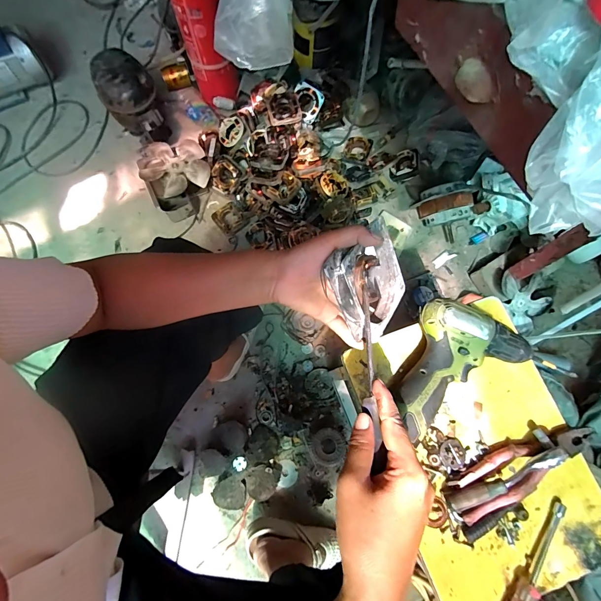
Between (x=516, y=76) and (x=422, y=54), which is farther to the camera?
(x=422, y=54)

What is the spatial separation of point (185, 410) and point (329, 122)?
0.874 metres

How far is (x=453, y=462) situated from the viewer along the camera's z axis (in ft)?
1.341

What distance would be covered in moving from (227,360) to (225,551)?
42.6cm

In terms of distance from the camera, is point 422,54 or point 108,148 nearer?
point 422,54

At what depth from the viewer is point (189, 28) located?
820 mm

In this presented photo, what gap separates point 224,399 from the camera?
2.740 feet

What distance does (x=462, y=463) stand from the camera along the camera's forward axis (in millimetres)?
408

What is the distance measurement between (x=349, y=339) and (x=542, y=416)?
27.1cm

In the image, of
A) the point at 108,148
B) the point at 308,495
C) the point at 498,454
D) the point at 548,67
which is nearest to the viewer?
the point at 548,67

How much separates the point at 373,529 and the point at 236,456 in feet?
2.006

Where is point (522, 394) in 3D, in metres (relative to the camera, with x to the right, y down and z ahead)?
(0.287, 0.121, 0.432)

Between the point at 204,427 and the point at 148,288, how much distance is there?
0.563 m

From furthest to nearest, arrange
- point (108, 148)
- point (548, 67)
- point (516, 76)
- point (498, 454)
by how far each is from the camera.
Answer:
point (108, 148)
point (498, 454)
point (516, 76)
point (548, 67)

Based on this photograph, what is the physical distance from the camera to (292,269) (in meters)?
0.351

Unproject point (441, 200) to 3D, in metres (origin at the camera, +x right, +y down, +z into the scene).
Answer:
(0.368, -0.261, 0.871)

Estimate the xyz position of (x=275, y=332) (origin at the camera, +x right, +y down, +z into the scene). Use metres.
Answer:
(-0.067, 0.084, 0.882)

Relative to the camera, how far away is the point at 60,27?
1089mm

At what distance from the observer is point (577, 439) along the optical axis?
416 millimetres

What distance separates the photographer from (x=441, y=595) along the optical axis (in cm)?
38.0

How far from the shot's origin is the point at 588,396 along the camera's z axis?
80.9 cm

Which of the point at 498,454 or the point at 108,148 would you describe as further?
the point at 108,148

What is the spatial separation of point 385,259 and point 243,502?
25.77 inches
